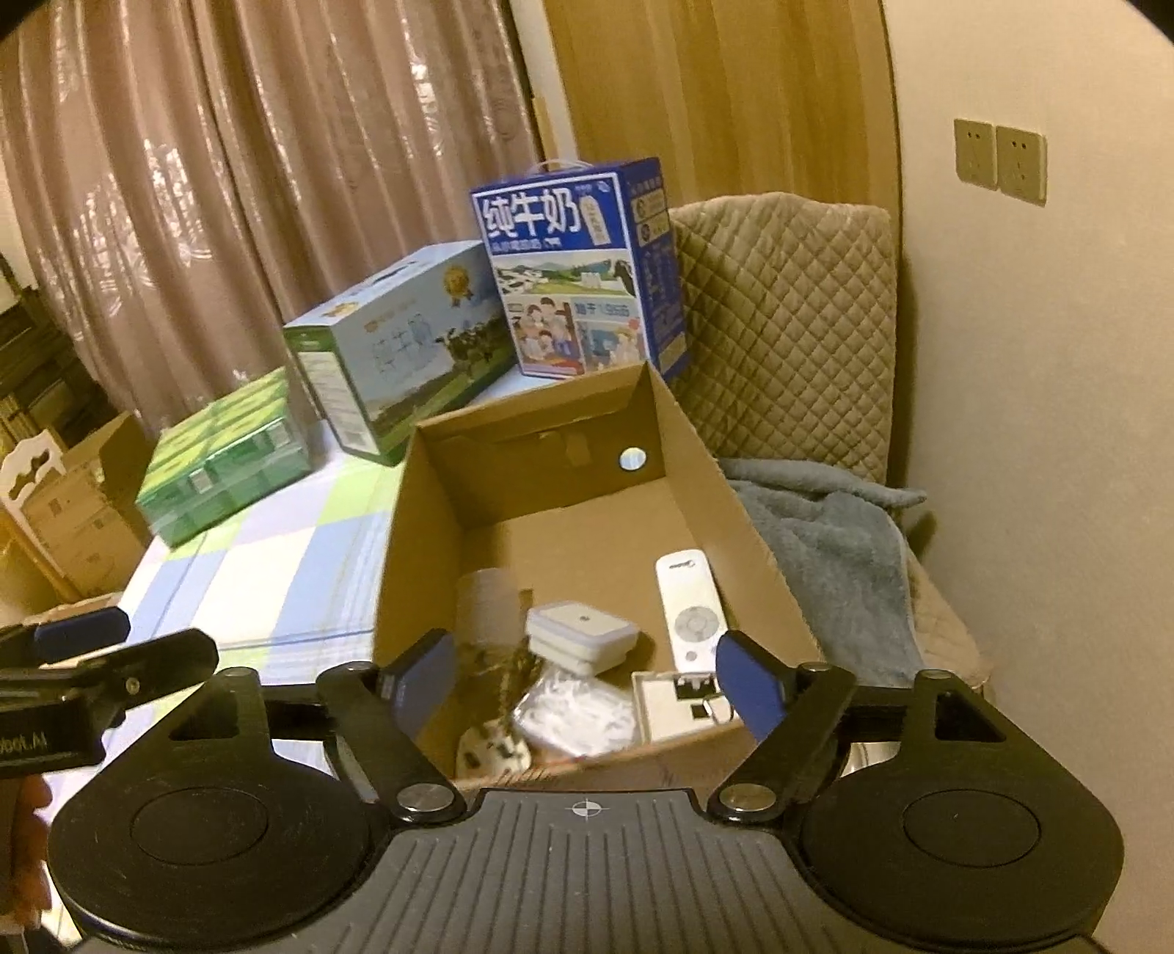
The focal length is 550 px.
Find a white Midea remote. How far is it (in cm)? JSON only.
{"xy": [695, 617], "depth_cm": 38.4}
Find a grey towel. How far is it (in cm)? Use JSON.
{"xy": [837, 548], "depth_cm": 70.8}
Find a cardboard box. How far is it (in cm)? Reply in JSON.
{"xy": [519, 481], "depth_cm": 50.8}
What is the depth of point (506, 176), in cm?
133.0
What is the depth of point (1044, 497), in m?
0.545
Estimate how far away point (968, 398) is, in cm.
67.8
